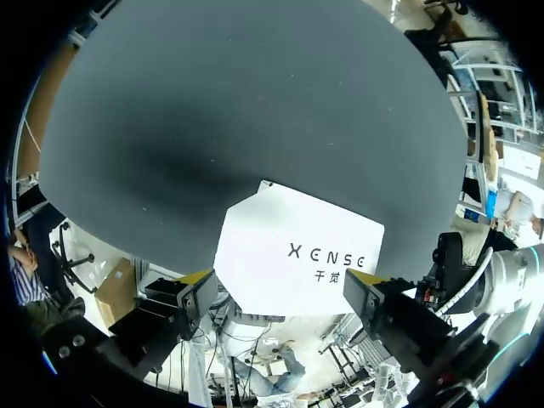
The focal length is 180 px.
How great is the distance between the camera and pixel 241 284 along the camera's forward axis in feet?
0.574

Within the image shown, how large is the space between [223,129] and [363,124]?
0.210 meters

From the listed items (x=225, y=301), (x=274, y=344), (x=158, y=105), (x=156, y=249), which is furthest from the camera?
(x=274, y=344)

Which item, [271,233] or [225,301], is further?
[225,301]

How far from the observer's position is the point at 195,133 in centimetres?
18.6

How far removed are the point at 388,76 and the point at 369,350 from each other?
6.825ft

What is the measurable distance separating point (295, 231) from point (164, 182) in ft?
0.568

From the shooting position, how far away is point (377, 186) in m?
0.277

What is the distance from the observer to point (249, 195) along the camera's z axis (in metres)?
0.225

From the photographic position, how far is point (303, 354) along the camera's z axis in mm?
1654

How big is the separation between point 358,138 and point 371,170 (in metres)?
0.057

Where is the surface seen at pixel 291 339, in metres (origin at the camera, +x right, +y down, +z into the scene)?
(0.117, 1.331, 1.489)

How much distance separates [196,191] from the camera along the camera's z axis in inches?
8.07

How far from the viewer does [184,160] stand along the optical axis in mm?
191

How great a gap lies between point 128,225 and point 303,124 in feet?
0.929

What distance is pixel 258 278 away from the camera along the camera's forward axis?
7.19 inches

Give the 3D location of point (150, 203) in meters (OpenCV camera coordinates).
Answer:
(-0.170, -0.008, 0.190)

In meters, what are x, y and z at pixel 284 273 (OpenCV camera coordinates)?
(0.005, 0.072, 0.194)

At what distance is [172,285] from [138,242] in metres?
0.194

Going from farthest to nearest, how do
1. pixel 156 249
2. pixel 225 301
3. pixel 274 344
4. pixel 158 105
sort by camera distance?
pixel 274 344 → pixel 225 301 → pixel 156 249 → pixel 158 105

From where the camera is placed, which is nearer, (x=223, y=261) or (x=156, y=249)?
(x=223, y=261)

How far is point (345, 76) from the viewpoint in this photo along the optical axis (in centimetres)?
21.1

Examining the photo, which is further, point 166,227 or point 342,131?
point 342,131
